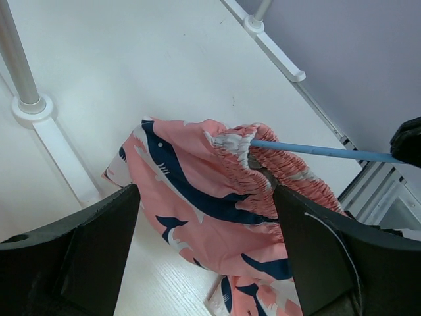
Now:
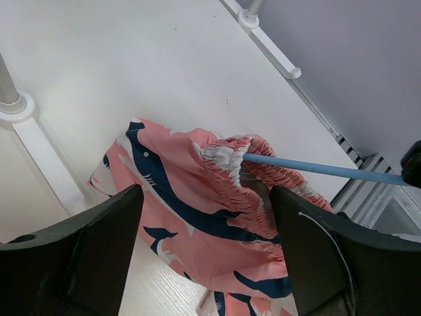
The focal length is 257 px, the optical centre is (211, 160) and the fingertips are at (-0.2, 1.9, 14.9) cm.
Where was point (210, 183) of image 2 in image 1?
[220, 168]
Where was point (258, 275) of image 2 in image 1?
[264, 256]
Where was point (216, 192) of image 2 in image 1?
[226, 177]
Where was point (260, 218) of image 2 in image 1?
[267, 198]
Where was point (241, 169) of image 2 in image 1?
[249, 155]
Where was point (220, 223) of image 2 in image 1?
[229, 207]
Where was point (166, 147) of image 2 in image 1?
[180, 137]
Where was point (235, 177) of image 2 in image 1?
[244, 160]
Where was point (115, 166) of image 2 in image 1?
[130, 157]
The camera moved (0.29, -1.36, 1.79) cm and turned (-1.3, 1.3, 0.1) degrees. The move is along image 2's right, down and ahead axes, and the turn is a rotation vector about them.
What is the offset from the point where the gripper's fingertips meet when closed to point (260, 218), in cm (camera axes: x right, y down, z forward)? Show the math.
Same point in image 1: (267, 198)
Lens distortion: small
With the camera's turn undone = (267, 198) rotated by (1.3, -1.3, -0.1) degrees = (261, 192)
Parallax in y = 192 − 218 = -26 px
Pixels from centre = 192 − 160 = 32 px
Depth = (focal length × move down − pixels from centre × move ahead) ÷ parallax = (257 × (-1.36) − 32 × 1.79) ÷ (-26) = (-349.52 − 57.28) ÷ (-26) = -406.8 ÷ (-26) = 15.6 cm
Right of the camera = (x − centre x) × depth ÷ focal length = (260 − 211) × 15.6 ÷ 257 = 3.0 cm
Down from the camera = (y − centre y) × depth ÷ focal length = (218 − 160) × 15.6 ÷ 257 = 3.5 cm
Offset = (right, down, depth) − fingertips = (3.0, 3.5, 15.6) − (-0.2, 1.9, 14.9) = (3.2, 1.6, 0.7) cm
Between the fingers? maybe
